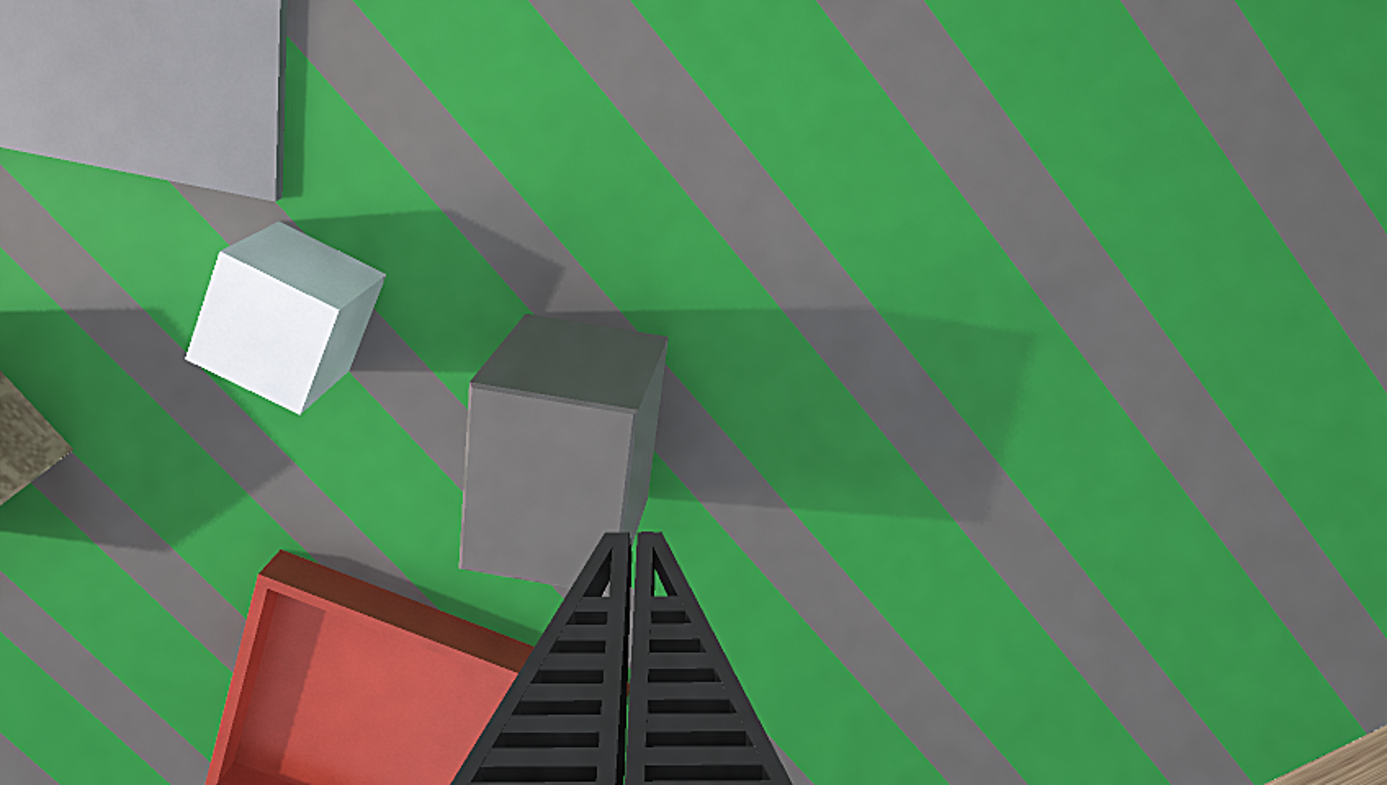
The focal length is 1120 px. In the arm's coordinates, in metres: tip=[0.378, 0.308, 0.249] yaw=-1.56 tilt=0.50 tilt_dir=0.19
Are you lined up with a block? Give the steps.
Block: pixel (558, 447)
Spot straight below the gripper: (737, 229)
Error right in the image: about -0.036 m
Error up in the image: about -0.038 m
Image right, in the arm's axes = (cos(yaw), sin(yaw)) = (cos(-1.56), sin(-1.56)) = (0.011, -1.000)
Image up, in the arm's axes = (-sin(yaw), cos(yaw)) = (1.000, 0.011)
Move = error right * image right + error up * image up = -0.036 * (0.011, -1.000) + (-0.038) * (1.000, 0.011) = (-0.038, 0.036) m
Goal = tip + move = (0.378, 0.308) + (-0.038, 0.036) = (0.340, 0.344) m
Length of the move = sqrt((-0.038)^2 + 0.036^2) = 0.052 m
Lined up (within 0.02 m)? 0.052 >= 0.02, so no
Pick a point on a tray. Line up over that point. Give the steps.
Tray: pixel (355, 684)
Spot straight below the gripper: (737, 229)
Error right in the image: about -0.118 m
Error up in the image: about -0.141 m
Image right, in the arm's axes = (cos(yaw), sin(yaw)) = (cos(-1.56), sin(-1.56)) = (0.011, -1.000)
Image up, in the arm's axes = (-sin(yaw), cos(yaw)) = (1.000, 0.011)
Move = error right * image right + error up * image up = -0.118 * (0.011, -1.000) + (-0.141) * (1.000, 0.011) = (-0.142, 0.116) m
Goal = tip + move = (0.378, 0.308) + (-0.142, 0.116) = (0.236, 0.424) m
Length of the move = sqrt((-0.142)^2 + 0.116^2) = 0.183 m
Already lined up (within 0.02 m)? 0.183 >= 0.02, so no
